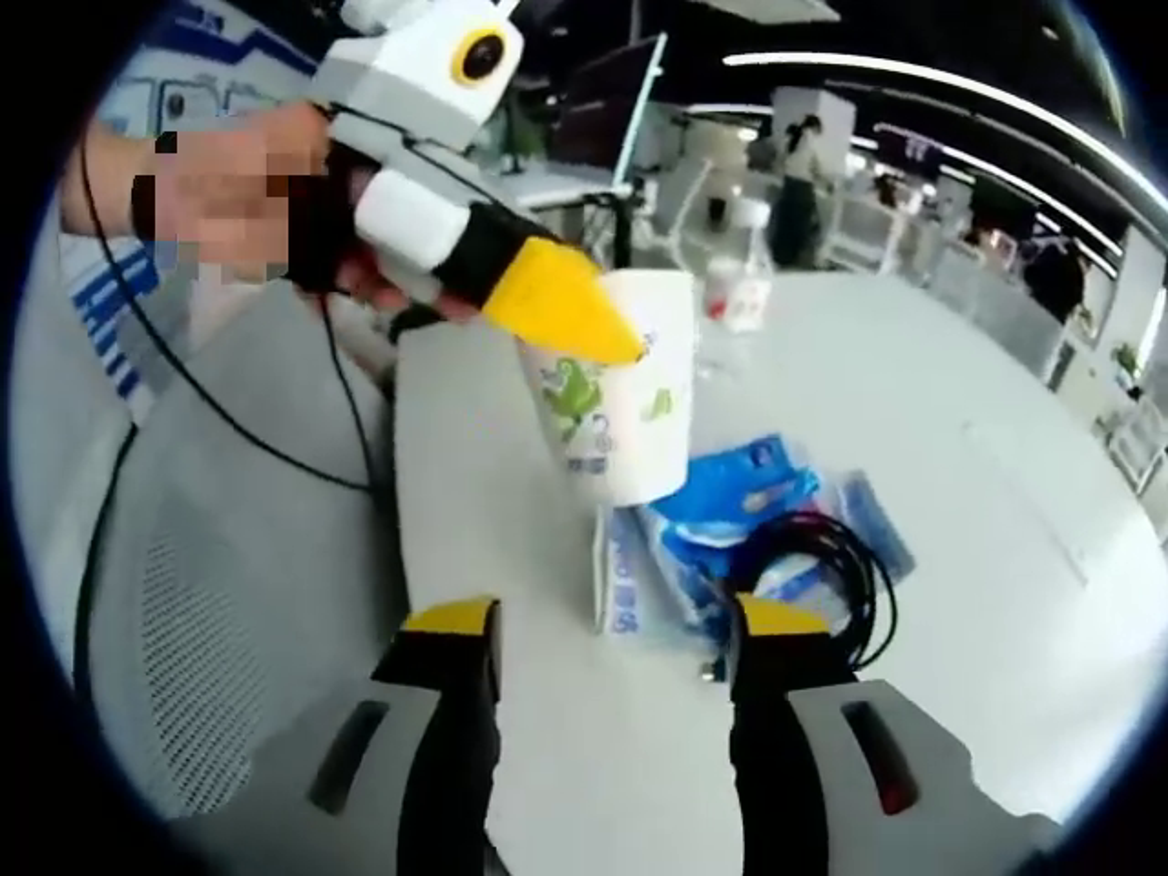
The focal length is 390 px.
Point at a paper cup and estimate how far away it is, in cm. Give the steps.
Location: (614, 424)
Endpoints: (530, 388), (690, 388)
Span in the image = 690 - 530 = 160 px
Actual span: about 5.6 cm
Distance from the camera = focal length * actual span / span in the image = 390 * 5.6 / 160 = 13.7 cm
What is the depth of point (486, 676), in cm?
6.8
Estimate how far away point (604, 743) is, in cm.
14.1
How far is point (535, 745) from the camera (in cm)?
13.9
